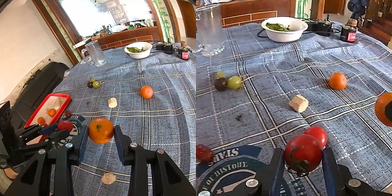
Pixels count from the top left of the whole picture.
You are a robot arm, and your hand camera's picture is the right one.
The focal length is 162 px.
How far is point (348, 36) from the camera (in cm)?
53.7
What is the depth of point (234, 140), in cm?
21.6
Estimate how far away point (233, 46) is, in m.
0.45
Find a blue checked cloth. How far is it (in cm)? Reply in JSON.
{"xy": [363, 143], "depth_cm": 23.2}
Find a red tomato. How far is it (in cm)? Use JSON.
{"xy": [303, 153], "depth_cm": 10.9}
